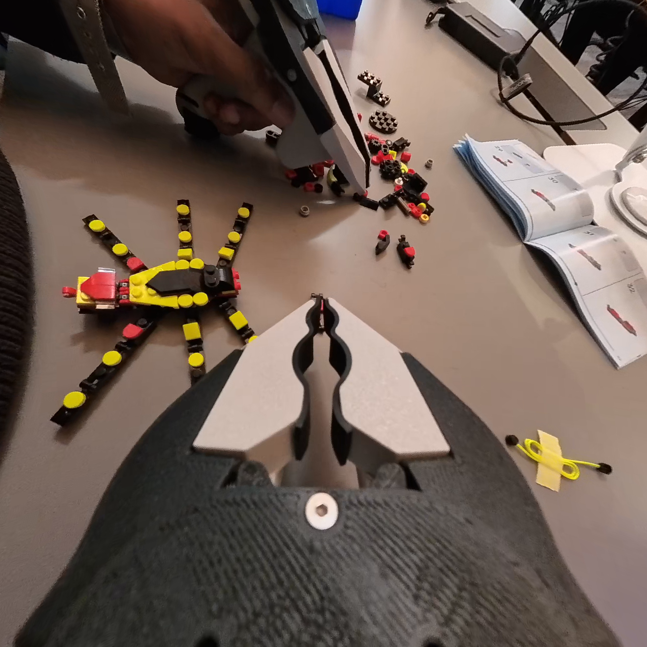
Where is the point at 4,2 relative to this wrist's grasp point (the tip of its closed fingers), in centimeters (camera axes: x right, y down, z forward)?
(-20.1, -18.8, 1.8)

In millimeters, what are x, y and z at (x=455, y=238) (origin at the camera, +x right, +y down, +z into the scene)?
(121, -77, 248)

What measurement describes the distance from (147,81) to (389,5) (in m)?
0.408

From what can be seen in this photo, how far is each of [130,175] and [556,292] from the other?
0.368 m

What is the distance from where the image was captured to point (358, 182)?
22.2 centimetres

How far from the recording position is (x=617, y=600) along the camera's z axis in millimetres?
156

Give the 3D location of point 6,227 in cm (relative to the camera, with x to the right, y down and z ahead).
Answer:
(-18.3, -5.5, 15.7)

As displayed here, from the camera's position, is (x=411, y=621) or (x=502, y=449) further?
(x=502, y=449)

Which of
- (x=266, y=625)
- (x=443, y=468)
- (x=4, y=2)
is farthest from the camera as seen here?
(x=4, y=2)

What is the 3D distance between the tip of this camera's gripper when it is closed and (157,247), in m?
0.126

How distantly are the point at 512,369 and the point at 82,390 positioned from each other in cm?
27.3

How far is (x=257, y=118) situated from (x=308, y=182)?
0.191 feet

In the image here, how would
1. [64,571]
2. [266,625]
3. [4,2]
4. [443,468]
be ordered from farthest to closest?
[4,2]
[64,571]
[443,468]
[266,625]

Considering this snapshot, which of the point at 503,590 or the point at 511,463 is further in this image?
the point at 511,463

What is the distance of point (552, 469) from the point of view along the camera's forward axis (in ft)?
0.582

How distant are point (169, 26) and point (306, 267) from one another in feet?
0.532

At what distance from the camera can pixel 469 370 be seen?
19.7cm

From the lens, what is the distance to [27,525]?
12.2cm

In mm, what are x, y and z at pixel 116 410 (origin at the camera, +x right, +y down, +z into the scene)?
(-111, 47, 145)

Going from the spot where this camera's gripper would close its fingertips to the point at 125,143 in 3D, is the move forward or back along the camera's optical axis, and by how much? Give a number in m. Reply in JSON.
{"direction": "forward", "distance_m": 0.063}

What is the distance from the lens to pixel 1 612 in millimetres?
111

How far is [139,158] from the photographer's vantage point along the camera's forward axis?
21.3 cm

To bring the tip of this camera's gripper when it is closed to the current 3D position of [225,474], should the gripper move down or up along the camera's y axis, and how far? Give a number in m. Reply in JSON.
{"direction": "down", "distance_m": 0.047}

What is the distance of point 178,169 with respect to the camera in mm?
216

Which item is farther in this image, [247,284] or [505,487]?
[247,284]

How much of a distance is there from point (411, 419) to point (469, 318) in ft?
0.569

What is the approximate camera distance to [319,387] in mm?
171
